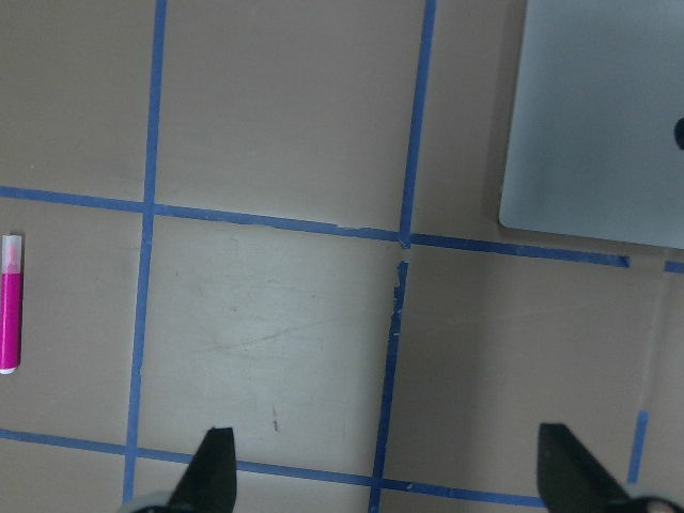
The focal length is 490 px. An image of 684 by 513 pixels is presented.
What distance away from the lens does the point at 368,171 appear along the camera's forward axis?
443 mm

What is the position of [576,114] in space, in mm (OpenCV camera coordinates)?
(199, -122, 428)

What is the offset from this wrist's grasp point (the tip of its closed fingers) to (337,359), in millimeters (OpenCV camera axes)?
(-21, 39, 302)

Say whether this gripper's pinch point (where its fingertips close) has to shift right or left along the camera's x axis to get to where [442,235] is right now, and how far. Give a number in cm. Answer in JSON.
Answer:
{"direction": "right", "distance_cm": 7.5}

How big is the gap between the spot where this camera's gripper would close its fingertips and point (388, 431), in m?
0.328

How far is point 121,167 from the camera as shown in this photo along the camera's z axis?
1.476 feet

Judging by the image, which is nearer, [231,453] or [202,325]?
[231,453]

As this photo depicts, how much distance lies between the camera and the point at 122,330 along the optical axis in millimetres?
467

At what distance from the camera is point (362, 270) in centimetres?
45.3

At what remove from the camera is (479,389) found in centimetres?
46.2

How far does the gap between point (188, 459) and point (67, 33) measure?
0.409m

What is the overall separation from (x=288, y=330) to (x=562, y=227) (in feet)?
0.870

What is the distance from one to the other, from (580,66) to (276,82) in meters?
0.264

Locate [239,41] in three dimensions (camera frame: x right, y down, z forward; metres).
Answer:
(-0.094, -0.189, 0.435)

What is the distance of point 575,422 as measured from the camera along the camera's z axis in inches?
18.26

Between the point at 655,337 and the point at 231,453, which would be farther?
the point at 655,337

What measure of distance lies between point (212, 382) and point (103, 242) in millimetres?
165

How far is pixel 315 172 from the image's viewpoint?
1.460 feet

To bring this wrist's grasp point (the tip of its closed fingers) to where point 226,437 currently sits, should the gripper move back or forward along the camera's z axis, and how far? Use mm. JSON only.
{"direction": "back", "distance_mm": 23}

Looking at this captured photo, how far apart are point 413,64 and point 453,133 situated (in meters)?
0.069

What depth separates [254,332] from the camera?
0.463 m

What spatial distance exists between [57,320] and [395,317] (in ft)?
1.050

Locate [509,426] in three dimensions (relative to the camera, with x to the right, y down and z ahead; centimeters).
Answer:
(15.3, 16.2, 46.6)

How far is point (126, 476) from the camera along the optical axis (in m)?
0.482
